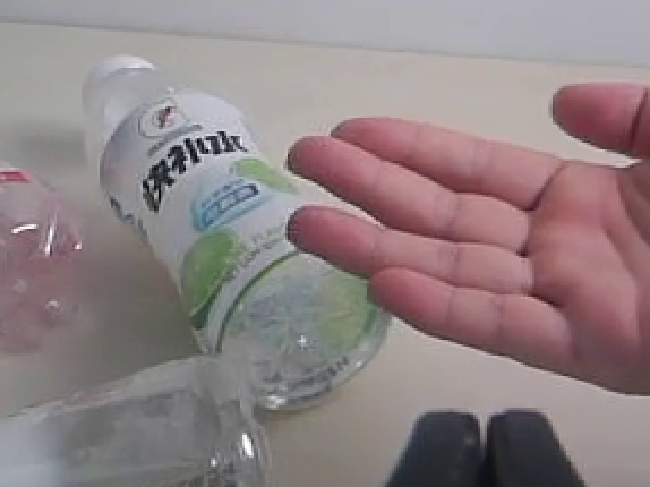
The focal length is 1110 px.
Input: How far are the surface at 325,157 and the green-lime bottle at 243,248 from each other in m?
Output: 0.112
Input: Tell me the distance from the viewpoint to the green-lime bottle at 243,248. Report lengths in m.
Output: 0.392
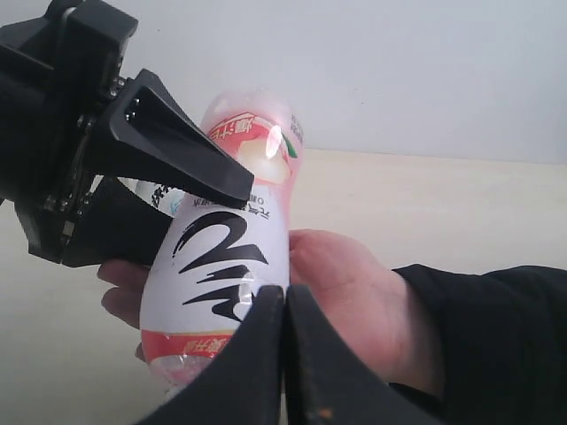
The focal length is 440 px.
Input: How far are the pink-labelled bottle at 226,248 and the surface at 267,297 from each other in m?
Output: 0.059
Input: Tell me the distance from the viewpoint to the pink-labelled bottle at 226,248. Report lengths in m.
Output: 0.162
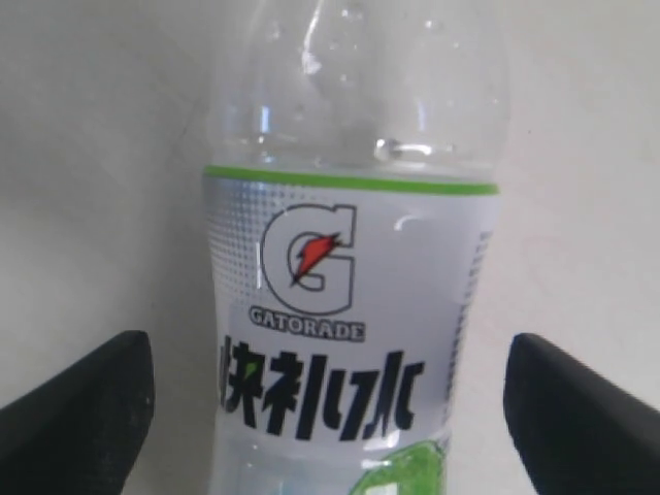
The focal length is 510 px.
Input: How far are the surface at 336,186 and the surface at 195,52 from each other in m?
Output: 0.087
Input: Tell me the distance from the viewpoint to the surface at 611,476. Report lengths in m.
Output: 0.072
